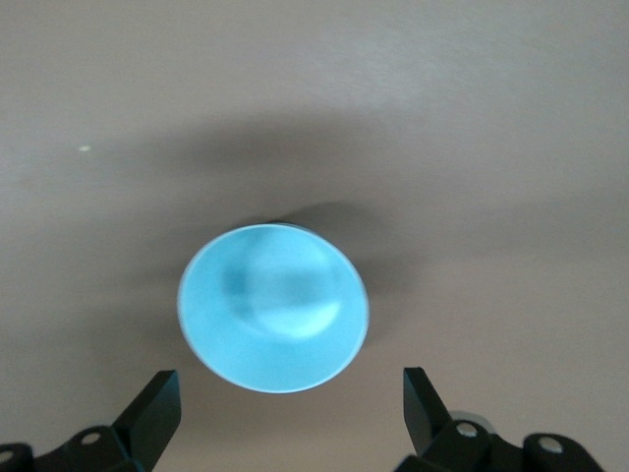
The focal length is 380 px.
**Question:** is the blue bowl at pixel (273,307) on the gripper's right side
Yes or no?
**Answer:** No.

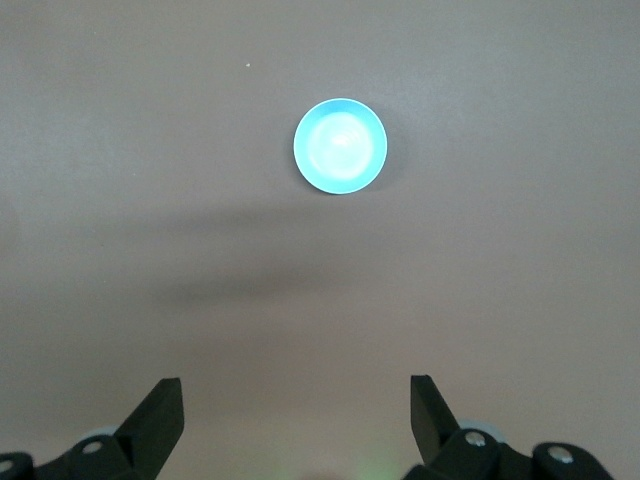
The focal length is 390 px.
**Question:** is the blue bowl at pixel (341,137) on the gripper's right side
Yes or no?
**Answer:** Yes.

